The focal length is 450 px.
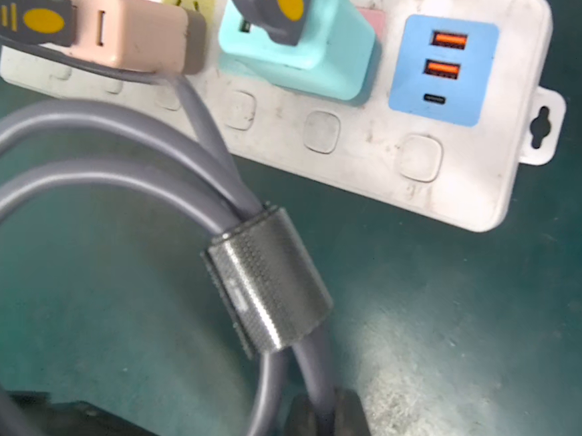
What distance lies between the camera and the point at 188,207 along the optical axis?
0.276 ft

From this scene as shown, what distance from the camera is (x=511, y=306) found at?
0.177m

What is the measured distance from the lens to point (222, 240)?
0.269 ft

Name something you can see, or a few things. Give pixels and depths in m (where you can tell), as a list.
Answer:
- pink adapter [133, 42]: 0.178 m
- grey cable [107, 175]
- white power strip [460, 164]: 0.156 m
- cyan adapter [300, 53]: 0.130 m

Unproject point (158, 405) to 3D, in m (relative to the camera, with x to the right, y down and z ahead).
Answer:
(-0.074, 0.098, 0.275)

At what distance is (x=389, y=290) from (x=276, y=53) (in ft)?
0.371

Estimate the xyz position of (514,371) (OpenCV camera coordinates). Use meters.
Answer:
(0.088, 0.055, 0.178)

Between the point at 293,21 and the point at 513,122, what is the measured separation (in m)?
0.082

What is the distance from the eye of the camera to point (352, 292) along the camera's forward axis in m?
0.211

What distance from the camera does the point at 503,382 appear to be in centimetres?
18.1

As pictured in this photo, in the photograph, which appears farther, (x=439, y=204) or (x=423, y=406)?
(x=423, y=406)

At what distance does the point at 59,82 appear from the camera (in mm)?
267

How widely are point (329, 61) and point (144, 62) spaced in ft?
0.302

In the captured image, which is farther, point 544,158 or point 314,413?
point 544,158

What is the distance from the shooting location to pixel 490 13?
0.145 metres

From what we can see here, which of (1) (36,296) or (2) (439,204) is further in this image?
(1) (36,296)

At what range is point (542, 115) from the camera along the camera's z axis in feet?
0.542

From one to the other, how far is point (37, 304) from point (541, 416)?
0.310 meters
